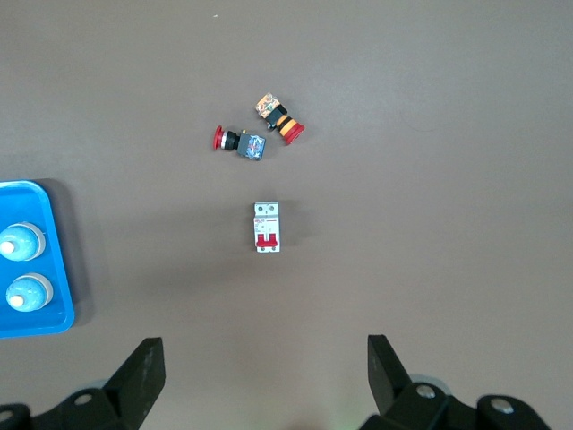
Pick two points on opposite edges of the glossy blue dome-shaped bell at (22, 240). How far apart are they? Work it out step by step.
Actual size ≈ 6.2 cm
Edges: (22, 222), (22, 261)
Size in the image = 261 − 222 = 39 px
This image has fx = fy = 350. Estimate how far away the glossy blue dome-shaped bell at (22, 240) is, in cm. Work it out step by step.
Depth = focal length × actual size ÷ size in the image = 350 × 6.2 ÷ 39 = 55.6 cm
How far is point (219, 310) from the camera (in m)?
0.610
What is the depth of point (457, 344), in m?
0.625
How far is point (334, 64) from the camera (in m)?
0.531
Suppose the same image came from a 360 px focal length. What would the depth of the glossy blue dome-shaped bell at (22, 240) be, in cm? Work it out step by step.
Depth = focal length × actual size ÷ size in the image = 360 × 6.2 ÷ 39 = 57.2 cm
